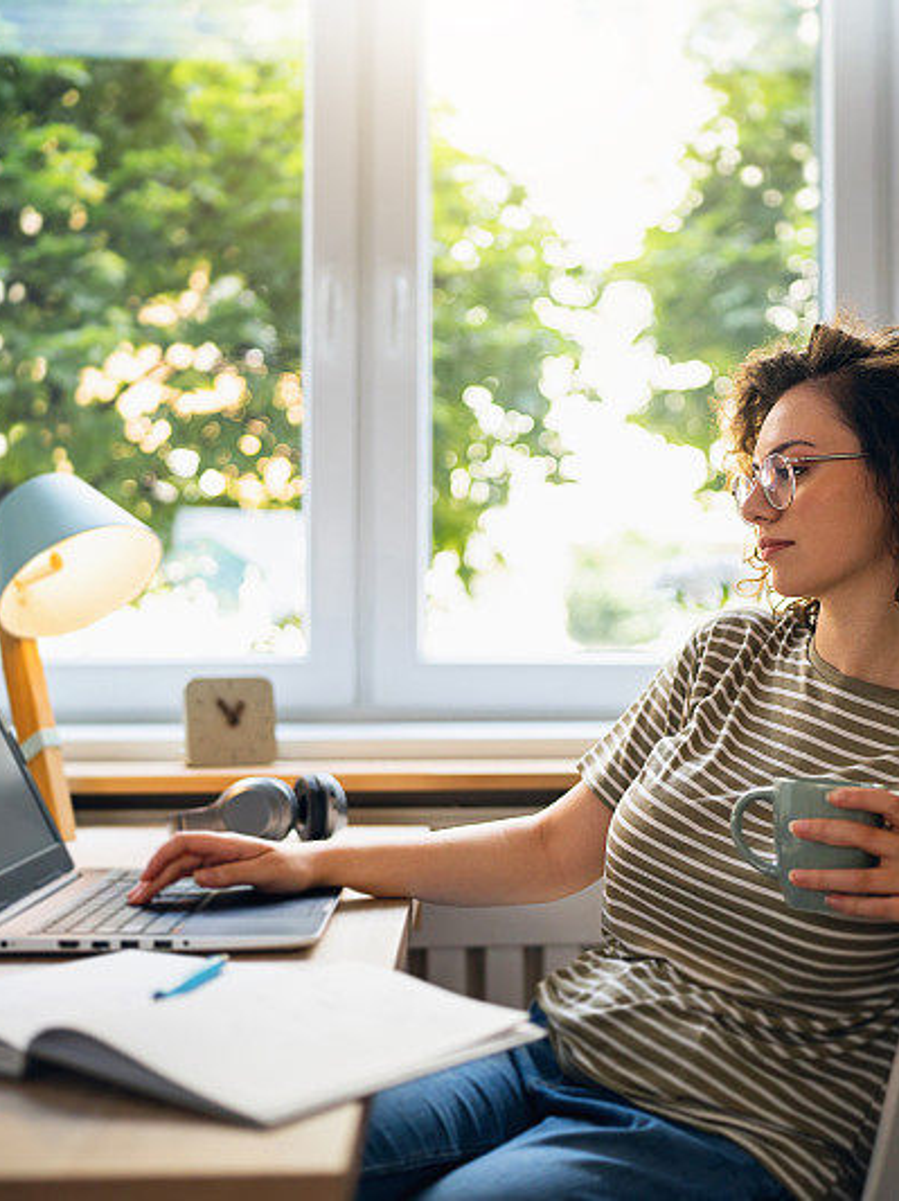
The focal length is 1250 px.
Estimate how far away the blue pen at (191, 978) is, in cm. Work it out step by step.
Opposite edges: (155, 1001), (226, 960)
Real span parallel to the image plane ≈ 5.6 cm
Apparent span = √((226 − 155)² + (1001 − 960)²) = 82 px
Distance = focal length × real span / apparent span = 1250 × 5.6 / 82 = 85.4 cm
